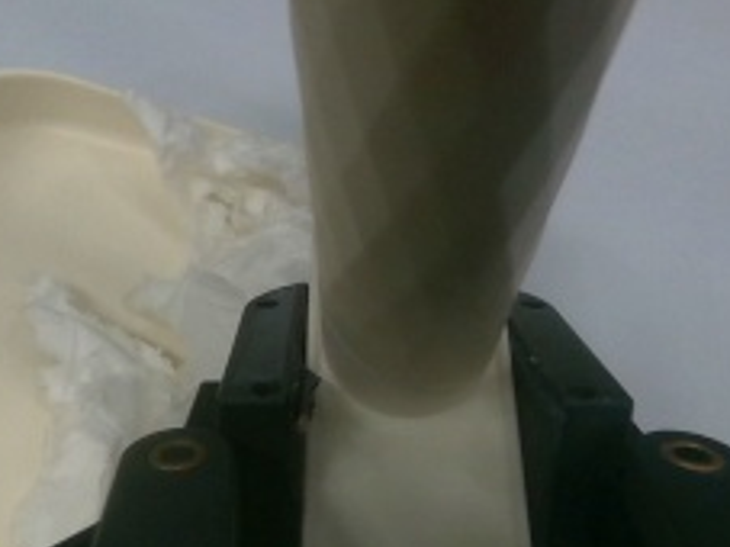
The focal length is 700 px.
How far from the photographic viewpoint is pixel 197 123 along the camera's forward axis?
18.0 centimetres

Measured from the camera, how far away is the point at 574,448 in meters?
0.076

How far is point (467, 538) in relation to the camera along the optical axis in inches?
2.97

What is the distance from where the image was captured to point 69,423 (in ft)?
0.456

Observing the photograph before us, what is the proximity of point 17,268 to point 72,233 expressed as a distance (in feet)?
0.052

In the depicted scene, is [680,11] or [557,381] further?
[680,11]

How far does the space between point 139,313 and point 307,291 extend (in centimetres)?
6.7

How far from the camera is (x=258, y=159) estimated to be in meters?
0.177

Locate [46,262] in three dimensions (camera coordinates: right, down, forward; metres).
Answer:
(-0.079, -0.003, 0.169)

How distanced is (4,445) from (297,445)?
0.345 feet

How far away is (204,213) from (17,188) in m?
0.049

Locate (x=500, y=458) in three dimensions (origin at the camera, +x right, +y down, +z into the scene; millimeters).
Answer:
(15, 21, 81)

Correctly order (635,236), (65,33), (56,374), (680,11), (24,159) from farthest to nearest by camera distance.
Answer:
(680,11), (65,33), (635,236), (24,159), (56,374)

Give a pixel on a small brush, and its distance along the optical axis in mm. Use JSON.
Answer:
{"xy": [458, 165], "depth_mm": 52}

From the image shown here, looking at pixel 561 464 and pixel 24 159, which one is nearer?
pixel 561 464

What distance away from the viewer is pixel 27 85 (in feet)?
0.572

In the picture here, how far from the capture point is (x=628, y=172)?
0.725 feet

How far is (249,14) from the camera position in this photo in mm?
244
